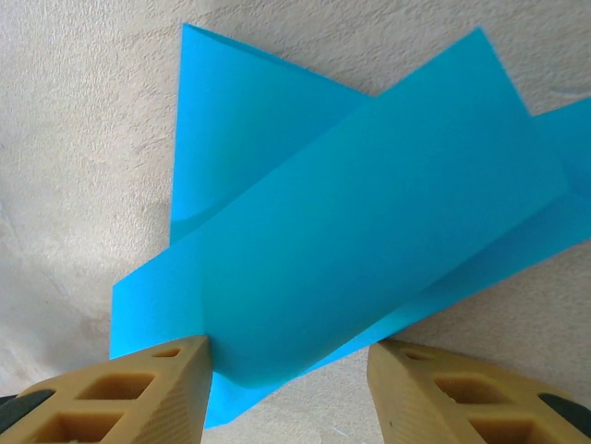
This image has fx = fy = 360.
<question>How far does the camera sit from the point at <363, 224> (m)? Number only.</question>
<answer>0.064</answer>
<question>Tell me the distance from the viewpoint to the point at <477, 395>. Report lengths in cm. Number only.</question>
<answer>7.1</answer>
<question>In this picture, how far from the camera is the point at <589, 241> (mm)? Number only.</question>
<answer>58</answer>
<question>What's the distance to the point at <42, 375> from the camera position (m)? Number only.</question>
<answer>0.231</answer>
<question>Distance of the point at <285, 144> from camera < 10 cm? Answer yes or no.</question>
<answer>Yes</answer>
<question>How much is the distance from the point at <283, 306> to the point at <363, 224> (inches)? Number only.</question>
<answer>1.1</answer>
